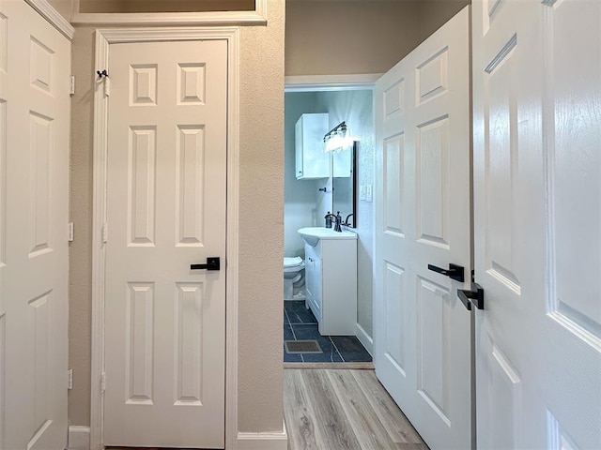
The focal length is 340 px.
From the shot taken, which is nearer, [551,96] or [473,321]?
[551,96]

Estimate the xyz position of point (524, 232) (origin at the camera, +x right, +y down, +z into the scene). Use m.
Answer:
(0.50, 0.02, 0.75)

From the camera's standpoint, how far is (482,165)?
1.03 meters

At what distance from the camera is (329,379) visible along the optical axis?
7.99 ft

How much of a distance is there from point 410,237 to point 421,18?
5.46 feet

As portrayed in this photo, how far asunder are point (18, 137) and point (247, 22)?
114cm

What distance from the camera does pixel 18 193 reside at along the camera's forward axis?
1357 mm

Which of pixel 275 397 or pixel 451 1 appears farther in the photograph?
pixel 451 1

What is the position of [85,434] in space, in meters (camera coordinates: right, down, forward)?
(-1.08, 1.06, 1.70)

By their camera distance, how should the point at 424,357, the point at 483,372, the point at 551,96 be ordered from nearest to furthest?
the point at 551,96 → the point at 483,372 → the point at 424,357

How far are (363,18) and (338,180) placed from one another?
1.60 meters

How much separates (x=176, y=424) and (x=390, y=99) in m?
2.21

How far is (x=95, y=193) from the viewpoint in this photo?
5.55ft

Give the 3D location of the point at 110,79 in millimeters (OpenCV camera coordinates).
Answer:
(-955, -734, 1695)

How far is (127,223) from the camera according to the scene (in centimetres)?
171

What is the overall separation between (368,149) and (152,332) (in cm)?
213

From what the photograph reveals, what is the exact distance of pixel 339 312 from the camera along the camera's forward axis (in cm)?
317

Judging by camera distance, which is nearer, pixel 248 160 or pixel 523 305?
pixel 523 305

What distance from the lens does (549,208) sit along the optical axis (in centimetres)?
64

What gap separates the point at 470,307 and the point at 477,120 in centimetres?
60

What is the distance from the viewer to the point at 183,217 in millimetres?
1703

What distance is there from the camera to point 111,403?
67.2 inches

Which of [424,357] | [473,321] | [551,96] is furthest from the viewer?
[424,357]
